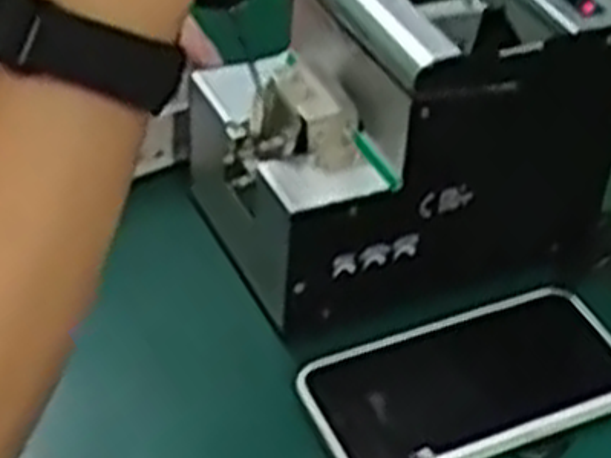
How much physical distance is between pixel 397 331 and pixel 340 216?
0.071 meters

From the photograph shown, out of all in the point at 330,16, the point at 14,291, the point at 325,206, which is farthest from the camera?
the point at 330,16

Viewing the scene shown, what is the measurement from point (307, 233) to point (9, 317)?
7.11 inches

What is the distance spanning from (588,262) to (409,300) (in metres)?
0.111

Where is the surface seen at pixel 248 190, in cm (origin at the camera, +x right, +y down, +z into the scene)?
(-2.7, -1.8, 58.6)

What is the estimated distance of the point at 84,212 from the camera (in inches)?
16.79

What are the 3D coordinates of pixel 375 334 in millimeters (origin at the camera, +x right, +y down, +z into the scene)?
(34, 50, 584)

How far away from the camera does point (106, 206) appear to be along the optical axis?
1.435ft

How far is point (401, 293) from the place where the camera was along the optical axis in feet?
1.977

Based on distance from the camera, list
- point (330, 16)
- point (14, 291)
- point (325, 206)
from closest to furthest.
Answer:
point (14, 291), point (325, 206), point (330, 16)

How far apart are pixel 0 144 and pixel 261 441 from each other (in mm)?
257

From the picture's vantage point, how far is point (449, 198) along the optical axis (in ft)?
1.882

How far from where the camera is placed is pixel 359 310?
23.59 inches

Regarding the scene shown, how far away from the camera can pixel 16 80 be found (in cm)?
41.1

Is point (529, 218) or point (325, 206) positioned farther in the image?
point (529, 218)

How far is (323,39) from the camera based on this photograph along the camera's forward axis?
0.612 meters

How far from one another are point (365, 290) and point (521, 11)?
16.0 cm

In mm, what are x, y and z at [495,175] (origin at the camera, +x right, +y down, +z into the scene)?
(90, -25, 577)

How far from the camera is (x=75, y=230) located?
0.422m

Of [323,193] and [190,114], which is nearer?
[323,193]

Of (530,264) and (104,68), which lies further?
(530,264)

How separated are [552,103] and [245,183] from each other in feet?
0.487

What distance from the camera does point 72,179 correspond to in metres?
0.424
